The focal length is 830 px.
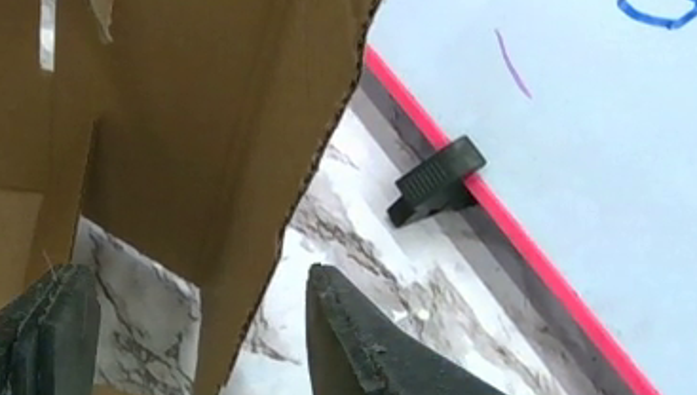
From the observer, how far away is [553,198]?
0.297 metres

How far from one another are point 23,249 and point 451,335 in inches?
5.95

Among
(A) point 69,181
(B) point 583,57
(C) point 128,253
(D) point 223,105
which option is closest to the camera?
(D) point 223,105

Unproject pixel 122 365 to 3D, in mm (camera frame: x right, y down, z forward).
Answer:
(-72, 53, 255)

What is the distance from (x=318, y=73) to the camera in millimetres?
150

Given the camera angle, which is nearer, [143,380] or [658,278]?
[143,380]

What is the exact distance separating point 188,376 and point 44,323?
0.159 meters

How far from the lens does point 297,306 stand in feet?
0.946

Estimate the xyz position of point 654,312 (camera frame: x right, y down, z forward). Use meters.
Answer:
(0.096, 0.036, 0.280)

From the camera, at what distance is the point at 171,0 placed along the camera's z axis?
0.178 metres

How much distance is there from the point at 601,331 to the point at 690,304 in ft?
0.091

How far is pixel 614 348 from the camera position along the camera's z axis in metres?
0.283

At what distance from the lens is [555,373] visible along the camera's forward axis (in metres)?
0.307

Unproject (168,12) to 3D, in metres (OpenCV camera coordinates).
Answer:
(-0.041, -0.042, 0.181)

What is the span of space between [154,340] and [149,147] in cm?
7.6

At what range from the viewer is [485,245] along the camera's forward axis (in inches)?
13.01

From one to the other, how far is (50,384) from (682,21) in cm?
25.1

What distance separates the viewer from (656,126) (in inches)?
11.32

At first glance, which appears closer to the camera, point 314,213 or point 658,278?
point 658,278

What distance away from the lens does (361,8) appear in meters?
0.129

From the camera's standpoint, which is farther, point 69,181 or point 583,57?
point 583,57

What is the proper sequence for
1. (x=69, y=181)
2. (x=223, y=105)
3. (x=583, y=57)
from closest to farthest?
1. (x=223, y=105)
2. (x=69, y=181)
3. (x=583, y=57)

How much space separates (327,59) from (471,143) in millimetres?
167
